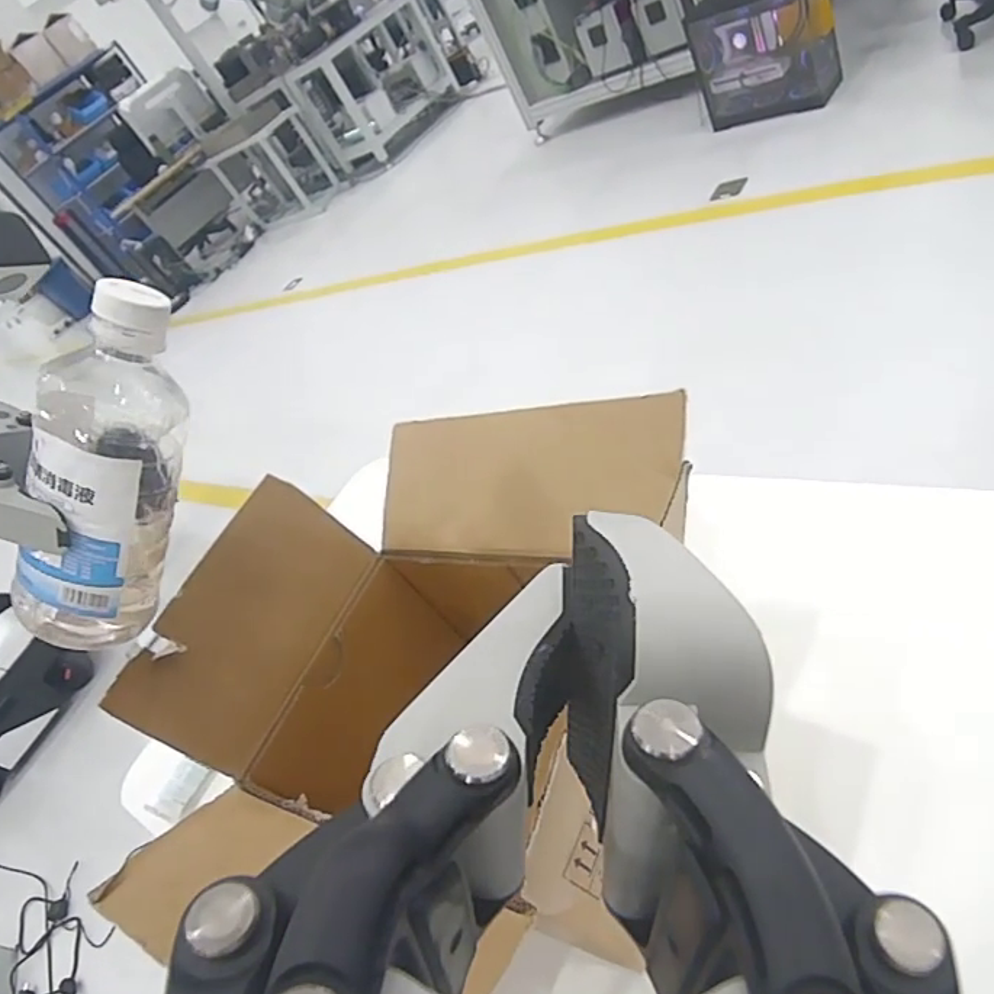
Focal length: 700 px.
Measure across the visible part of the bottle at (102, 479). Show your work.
True span ~ 18.1 cm
Endpoints: (82, 648), (126, 281)
Span in pixels = sqrt((126 - 82)**2 + (648 - 281)**2) = 370 px
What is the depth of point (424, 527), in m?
0.608
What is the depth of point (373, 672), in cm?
66.1
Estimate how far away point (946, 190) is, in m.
1.939
